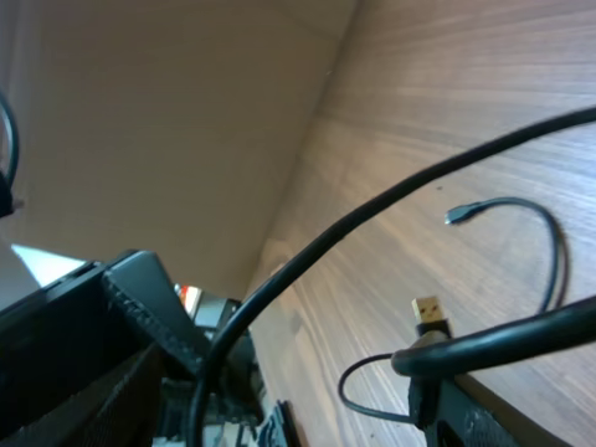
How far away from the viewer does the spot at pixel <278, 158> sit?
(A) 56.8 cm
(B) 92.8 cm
B
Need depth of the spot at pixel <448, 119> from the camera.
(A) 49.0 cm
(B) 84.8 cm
A
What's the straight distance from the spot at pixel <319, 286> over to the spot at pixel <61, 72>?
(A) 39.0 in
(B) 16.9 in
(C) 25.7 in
C
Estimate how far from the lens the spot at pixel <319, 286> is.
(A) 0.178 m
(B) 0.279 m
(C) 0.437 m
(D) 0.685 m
D
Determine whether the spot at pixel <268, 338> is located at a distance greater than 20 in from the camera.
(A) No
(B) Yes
B
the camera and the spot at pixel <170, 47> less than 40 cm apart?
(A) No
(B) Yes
A
